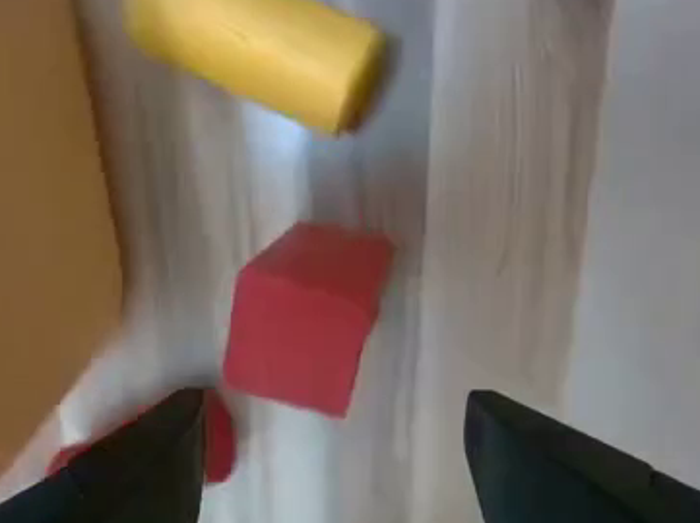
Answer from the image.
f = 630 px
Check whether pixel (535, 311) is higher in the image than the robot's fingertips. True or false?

True.

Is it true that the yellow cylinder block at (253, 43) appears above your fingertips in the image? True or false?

True.

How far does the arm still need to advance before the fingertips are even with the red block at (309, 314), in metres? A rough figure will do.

Approximately 0.03 metres.

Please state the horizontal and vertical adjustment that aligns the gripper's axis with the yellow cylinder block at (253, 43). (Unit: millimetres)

Move the gripper 18 millimetres left and 64 millimetres up.

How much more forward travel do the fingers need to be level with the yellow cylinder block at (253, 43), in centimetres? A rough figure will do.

I'd say 7 centimetres.

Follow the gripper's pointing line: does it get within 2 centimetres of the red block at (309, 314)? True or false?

true

